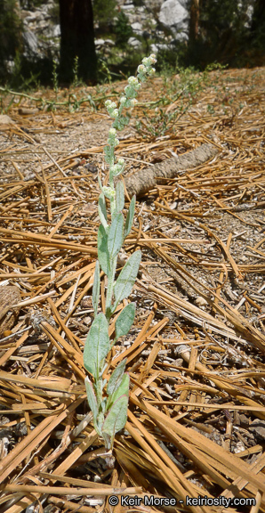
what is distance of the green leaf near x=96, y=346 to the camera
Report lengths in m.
0.154 m

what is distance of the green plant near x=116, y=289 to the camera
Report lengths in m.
0.170 m

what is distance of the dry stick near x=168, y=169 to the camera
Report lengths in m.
0.360 m

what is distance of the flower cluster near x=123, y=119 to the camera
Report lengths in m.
0.167 m

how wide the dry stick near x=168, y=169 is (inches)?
0.6 in

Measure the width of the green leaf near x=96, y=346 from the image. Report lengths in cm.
0.9 cm

